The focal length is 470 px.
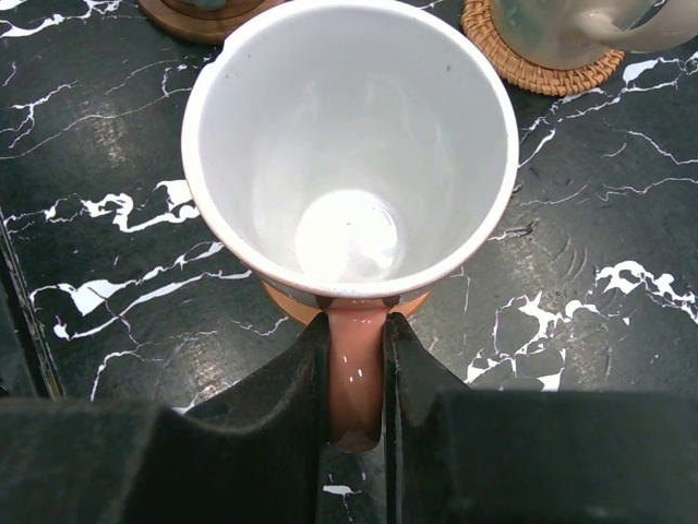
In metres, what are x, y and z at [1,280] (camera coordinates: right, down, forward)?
(-0.157, 0.008, 0.224)

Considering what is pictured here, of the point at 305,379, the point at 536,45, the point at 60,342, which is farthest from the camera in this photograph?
the point at 536,45

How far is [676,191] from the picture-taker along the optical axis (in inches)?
9.58

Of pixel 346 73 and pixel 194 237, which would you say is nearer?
pixel 346 73

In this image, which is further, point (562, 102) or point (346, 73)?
point (562, 102)

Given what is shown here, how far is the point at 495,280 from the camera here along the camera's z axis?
229mm

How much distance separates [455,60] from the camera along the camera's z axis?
0.12 meters

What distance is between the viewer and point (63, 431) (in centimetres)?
3.3

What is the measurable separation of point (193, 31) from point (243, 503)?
0.829 feet

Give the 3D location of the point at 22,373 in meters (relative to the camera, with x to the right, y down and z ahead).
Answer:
(-0.142, 0.049, 0.214)

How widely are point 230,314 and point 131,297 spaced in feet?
0.15

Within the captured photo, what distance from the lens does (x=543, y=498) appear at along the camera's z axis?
0.03m

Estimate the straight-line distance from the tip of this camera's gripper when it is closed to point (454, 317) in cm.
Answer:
8.9

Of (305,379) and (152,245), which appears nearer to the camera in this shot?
(305,379)

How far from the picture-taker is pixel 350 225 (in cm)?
16.7

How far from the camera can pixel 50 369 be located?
0.705 ft

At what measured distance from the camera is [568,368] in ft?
0.72

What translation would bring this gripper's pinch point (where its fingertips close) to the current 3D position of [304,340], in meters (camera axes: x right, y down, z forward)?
(-0.014, 0.000, -0.031)

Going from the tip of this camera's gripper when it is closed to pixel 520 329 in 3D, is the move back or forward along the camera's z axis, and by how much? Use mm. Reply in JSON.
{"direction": "forward", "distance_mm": 74}

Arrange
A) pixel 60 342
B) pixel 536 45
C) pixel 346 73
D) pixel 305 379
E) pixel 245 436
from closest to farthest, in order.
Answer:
pixel 245 436 → pixel 305 379 → pixel 346 73 → pixel 60 342 → pixel 536 45

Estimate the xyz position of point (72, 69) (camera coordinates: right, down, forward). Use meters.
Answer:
(-0.140, -0.098, 0.250)

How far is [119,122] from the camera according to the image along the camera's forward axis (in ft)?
0.80

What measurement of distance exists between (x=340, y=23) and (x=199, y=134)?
4.9 cm

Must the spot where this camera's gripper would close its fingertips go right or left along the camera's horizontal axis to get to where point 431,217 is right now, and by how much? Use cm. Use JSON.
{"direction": "right", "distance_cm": 2.3}

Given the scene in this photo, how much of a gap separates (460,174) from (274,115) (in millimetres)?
56

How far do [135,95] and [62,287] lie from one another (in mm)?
102

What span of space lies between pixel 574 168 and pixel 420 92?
14.7cm
